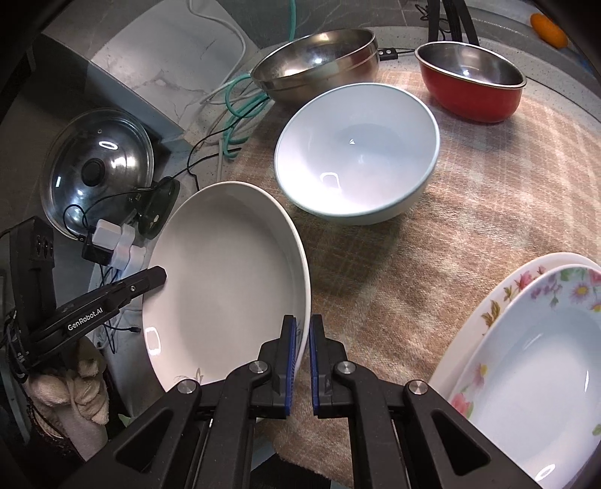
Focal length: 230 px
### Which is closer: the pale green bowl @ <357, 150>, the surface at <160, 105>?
The pale green bowl @ <357, 150>.

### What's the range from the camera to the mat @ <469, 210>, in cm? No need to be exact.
Roughly 13 centimetres.

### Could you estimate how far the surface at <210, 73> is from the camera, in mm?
Estimated at 340 millimetres.

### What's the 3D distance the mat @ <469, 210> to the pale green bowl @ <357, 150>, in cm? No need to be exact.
It's about 10 centimetres.

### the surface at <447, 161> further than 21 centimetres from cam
No

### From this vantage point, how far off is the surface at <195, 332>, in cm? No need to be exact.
Roughly 18 centimetres.

